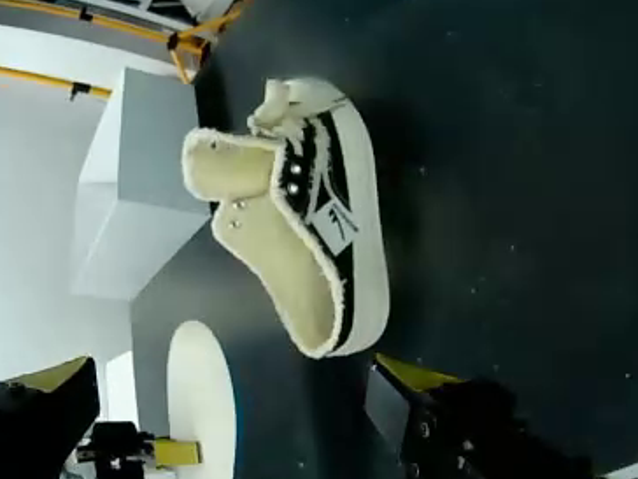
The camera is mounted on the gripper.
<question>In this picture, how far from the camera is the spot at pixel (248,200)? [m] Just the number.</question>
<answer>0.313</answer>
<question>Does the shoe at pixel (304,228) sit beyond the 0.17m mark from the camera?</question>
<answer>Yes.</answer>
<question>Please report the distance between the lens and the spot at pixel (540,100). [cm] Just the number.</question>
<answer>21.1</answer>
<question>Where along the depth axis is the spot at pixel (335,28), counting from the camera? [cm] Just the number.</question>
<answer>36.5</answer>
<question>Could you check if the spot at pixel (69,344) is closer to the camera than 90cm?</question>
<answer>No.</answer>
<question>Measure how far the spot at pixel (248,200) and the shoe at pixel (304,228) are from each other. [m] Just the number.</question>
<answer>0.085</answer>
